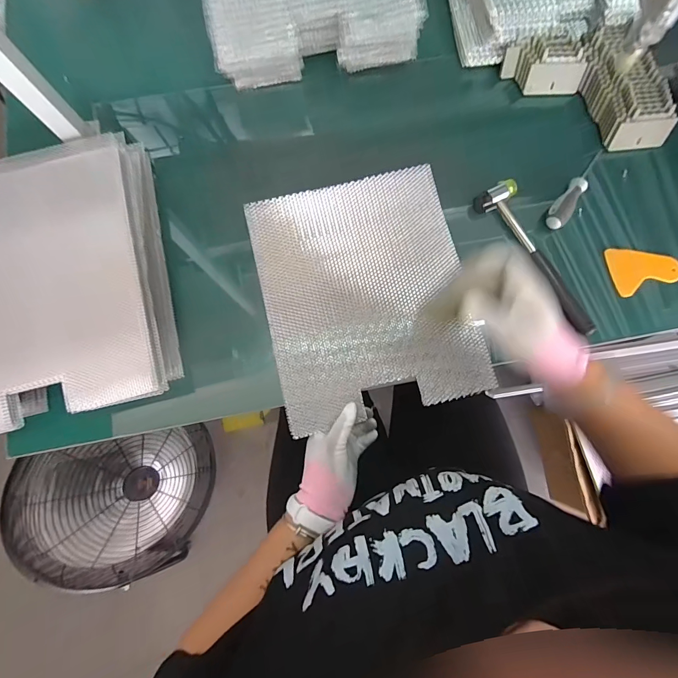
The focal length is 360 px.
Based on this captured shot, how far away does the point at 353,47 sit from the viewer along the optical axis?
50.2 cm

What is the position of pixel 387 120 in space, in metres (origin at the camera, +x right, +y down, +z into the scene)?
(0.093, -0.410, 0.663)

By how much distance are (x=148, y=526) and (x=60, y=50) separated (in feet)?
3.263

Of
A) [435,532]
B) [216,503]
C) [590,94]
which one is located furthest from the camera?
[216,503]

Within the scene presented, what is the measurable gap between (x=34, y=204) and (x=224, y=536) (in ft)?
3.273

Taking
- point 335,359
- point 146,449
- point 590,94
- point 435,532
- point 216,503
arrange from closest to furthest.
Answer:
point 435,532 < point 335,359 < point 590,94 < point 146,449 < point 216,503

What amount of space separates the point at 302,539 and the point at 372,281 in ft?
1.091

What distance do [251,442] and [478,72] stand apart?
1.129 metres

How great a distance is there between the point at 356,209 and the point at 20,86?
1.386 ft

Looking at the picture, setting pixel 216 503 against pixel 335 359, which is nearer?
pixel 335 359

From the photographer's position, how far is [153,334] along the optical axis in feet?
1.470

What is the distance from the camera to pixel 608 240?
2.287ft

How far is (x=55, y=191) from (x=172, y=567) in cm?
104.9

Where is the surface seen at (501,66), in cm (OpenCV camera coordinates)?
(25.9, -43.1, 54.9)

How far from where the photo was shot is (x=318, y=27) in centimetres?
49.1

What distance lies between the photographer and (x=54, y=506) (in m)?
0.807

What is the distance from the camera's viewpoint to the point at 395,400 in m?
0.735

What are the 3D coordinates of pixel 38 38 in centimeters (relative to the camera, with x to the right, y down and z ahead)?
(-50.0, -50.2, 61.8)

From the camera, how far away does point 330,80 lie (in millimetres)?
614

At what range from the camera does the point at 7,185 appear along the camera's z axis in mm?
482

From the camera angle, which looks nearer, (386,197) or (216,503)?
(386,197)

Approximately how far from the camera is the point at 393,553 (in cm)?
28.7

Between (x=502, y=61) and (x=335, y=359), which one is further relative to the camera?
(x=502, y=61)
